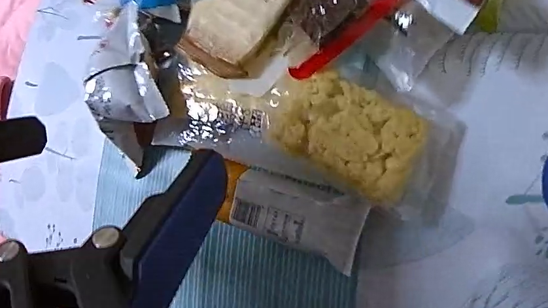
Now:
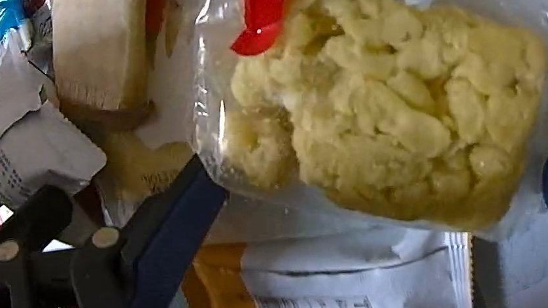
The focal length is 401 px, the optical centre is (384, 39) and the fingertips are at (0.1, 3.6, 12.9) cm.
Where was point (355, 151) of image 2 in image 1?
[336, 139]
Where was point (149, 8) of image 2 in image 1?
[271, 32]
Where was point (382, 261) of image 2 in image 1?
[325, 200]
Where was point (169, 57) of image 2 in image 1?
[268, 59]
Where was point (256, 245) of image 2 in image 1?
[257, 170]
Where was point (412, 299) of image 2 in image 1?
[328, 229]
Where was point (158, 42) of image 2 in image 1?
[265, 49]
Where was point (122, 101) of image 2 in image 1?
[236, 61]
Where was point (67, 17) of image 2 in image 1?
[222, 5]
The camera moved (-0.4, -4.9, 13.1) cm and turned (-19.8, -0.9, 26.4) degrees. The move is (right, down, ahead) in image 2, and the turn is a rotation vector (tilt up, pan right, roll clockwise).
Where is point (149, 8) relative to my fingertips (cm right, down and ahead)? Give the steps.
Same point in image 1: (271, 32)
Lens distortion: too large to triangulate
Depth by eye ~ 11.7 cm
Right of the camera ~ -7.8 cm
Down from the camera ~ -1.0 cm
Offset = (right, down, depth) - fingertips = (-7.8, -1.0, 11.7) - (0.1, 3.6, 12.9) = (-7.9, -4.6, -1.2) cm
Is that point where the fingertips would close? no
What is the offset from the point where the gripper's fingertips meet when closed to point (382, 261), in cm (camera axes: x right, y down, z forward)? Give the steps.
Same point in image 1: (325, 200)
Lens distortion: noticeable, but triangulation still works here
With the camera's turn undone = (325, 200) rotated by (19.8, 0.9, -26.4) degrees = (377, 65)
Disparity in y = 65 - 261 = -196 px
Pixels from centre = 65 - 39 = 26 px
Depth = (focal length * move down - pixels from centre * move ahead) / disparity = (401 * (-4.9) - 26 * 13.1) / (-196) = (-1964.9 - 340.6) / (-196) = -2305.5 / (-196) = 11.8 cm
Right of the camera ~ -0.1 cm
Down from the camera ~ 7.4 cm
Offset = (right, down, depth) - fingertips = (-0.1, 7.4, 11.8) - (0.1, 3.6, 12.9) = (-0.2, 3.8, -1.1) cm
Is that point where the fingertips would close? no
